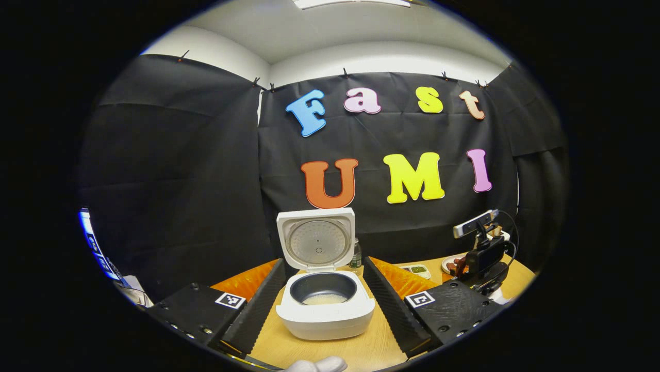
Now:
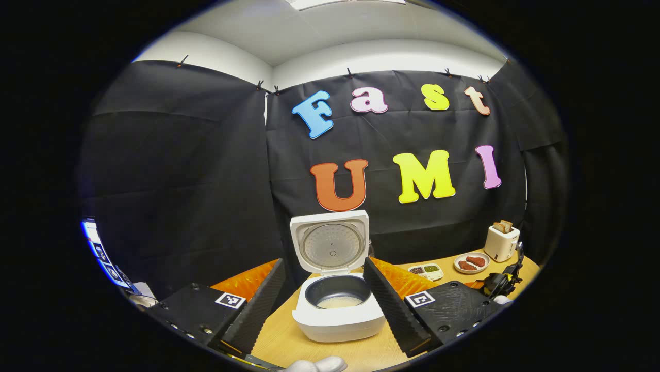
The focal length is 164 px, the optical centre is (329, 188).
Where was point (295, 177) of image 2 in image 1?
[285, 174]
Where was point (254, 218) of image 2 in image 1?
[243, 214]
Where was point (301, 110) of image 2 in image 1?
[295, 108]
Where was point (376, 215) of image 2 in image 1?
[363, 214]
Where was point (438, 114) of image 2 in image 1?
[431, 117]
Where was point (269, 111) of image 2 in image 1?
[263, 108]
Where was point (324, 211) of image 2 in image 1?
[311, 207]
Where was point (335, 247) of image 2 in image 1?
[321, 244]
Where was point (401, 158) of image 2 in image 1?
[391, 159]
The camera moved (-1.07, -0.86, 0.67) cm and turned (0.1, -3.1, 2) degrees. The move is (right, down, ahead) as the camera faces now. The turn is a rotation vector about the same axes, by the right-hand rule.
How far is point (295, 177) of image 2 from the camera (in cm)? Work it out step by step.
Same point in image 1: (285, 174)
Lens distortion: small
Without the rotation = (285, 174) rotated by (-0.1, 3.1, -2) degrees = (294, 176)
Shift in x = 294 - 295 = -1 px, too small to triangulate
Estimated depth ~ 91.1 cm
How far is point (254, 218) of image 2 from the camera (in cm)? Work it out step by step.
Same point in image 1: (243, 214)
Lens distortion: too large to triangulate
Estimated depth ~ 78.0 cm
